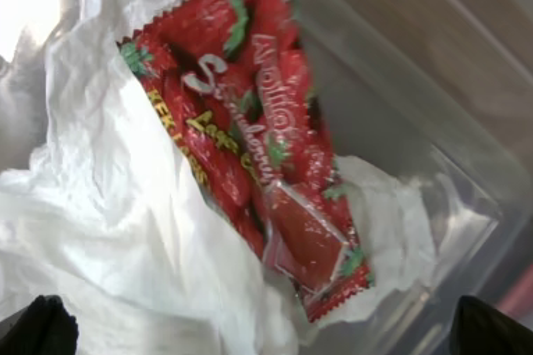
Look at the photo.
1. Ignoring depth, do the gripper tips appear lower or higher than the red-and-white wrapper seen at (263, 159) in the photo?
In the photo, the gripper tips appear lower than the red-and-white wrapper seen at (263, 159).
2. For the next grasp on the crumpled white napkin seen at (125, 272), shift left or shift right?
I'm going with left.
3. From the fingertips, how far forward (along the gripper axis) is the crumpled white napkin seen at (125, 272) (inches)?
1.9 inches or so.
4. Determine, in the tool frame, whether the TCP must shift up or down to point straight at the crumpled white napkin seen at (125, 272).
The gripper should go down.
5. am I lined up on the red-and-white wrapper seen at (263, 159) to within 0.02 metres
yes
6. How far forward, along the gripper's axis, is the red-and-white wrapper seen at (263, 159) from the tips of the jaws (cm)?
Roughly 5.8 centimetres ahead of the tips.
